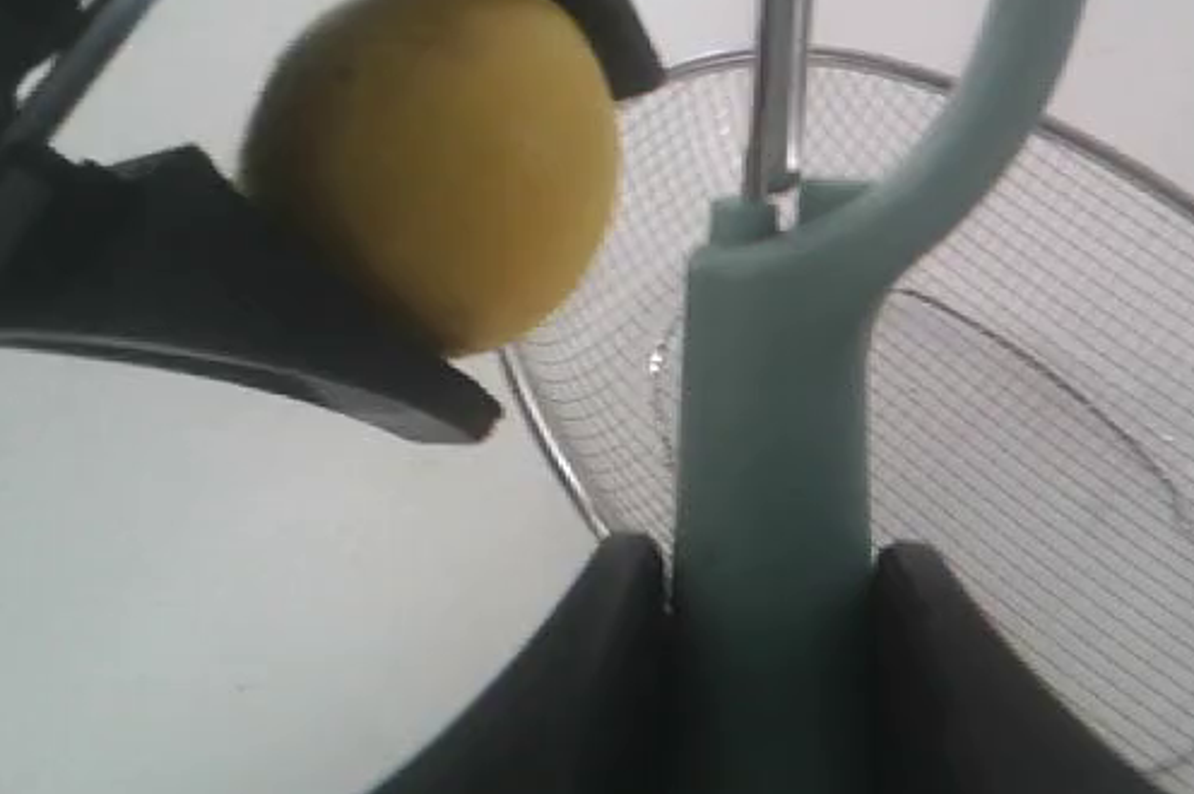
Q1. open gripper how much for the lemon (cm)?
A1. around 5.2 cm

